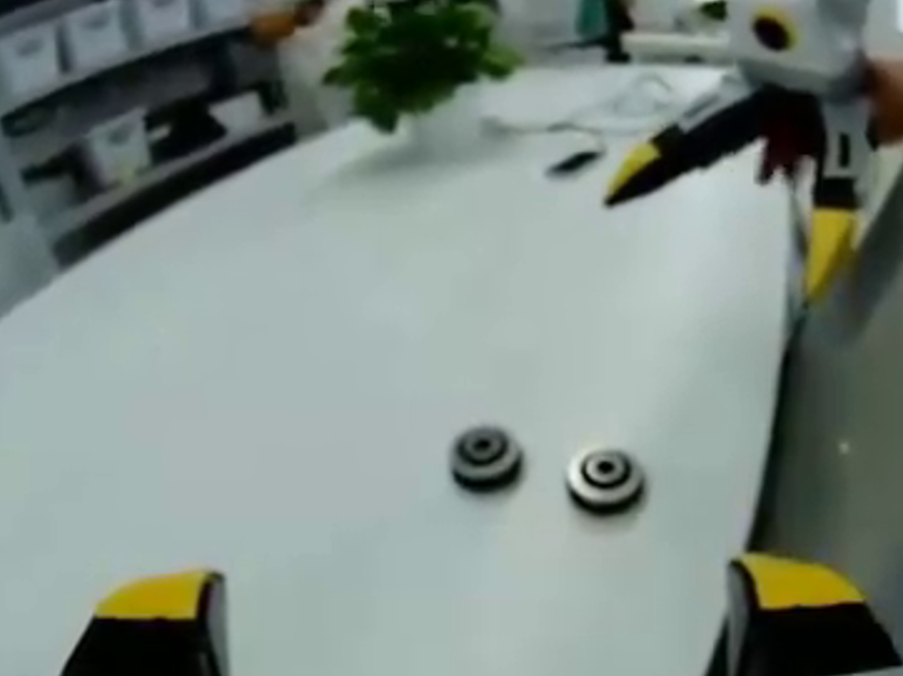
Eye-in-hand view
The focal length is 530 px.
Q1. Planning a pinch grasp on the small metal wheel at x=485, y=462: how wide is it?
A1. 4.1 centimetres.

